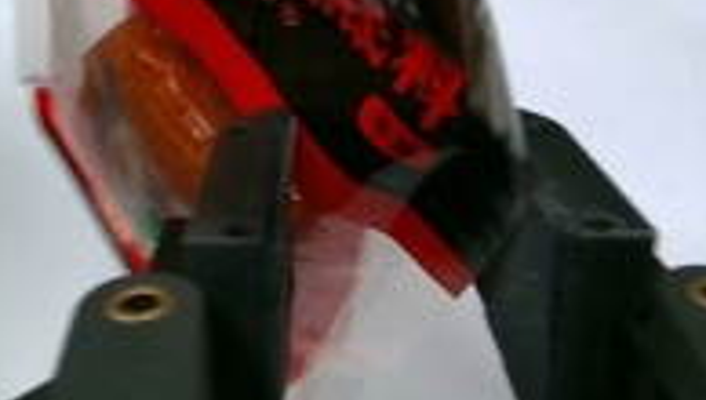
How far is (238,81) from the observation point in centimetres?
12.7

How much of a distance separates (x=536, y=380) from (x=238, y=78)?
6.8 centimetres

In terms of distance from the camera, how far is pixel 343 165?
0.112 meters

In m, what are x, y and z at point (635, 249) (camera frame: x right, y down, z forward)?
(0.026, 0.004, 0.077)

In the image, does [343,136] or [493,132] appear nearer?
[493,132]

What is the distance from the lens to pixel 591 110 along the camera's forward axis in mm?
380

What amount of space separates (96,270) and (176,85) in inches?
8.15

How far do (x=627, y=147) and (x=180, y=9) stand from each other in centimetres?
27.4

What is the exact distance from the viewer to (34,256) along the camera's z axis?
0.332m

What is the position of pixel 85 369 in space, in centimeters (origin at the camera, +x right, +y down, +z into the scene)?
(-2.0, 1.3, 6.1)

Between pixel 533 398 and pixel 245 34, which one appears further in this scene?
pixel 245 34

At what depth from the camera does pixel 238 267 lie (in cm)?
7.2

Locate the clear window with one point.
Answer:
(154,107)

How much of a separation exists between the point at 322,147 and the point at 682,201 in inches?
10.46

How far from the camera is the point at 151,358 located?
6.2 centimetres

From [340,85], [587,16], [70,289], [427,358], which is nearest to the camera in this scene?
[340,85]

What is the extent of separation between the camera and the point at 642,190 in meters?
0.340

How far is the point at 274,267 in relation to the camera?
0.075 m
